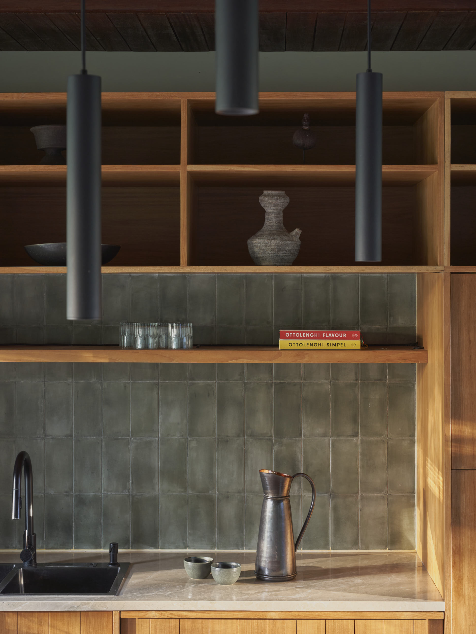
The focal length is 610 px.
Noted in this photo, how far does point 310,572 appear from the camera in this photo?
2211 millimetres

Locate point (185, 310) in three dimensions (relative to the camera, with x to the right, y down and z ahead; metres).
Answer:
(-0.21, -0.03, 2.46)

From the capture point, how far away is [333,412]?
96.3 inches

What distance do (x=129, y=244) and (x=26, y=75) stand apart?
80 cm

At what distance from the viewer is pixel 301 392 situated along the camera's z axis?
2.45 m

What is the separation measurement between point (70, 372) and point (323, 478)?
3.61 feet

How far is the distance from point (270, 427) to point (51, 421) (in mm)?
878

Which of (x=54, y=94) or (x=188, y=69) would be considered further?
(x=188, y=69)

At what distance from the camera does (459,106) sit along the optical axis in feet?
6.98

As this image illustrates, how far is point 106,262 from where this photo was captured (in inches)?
88.3

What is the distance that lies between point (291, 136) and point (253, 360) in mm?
926

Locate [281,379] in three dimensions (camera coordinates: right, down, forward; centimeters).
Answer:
(18, 25, 246)

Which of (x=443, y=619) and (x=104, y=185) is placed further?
(x=104, y=185)

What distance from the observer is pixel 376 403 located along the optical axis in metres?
2.45

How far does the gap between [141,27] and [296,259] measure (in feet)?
3.30

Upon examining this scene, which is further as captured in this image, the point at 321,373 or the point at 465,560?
the point at 321,373

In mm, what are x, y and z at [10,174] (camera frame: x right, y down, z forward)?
(-797, -499, 2141)

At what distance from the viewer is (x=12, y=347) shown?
91.2 inches

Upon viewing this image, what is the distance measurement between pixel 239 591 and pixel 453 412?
93 centimetres

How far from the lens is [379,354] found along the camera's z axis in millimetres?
2137

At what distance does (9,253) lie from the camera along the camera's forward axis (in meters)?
2.46
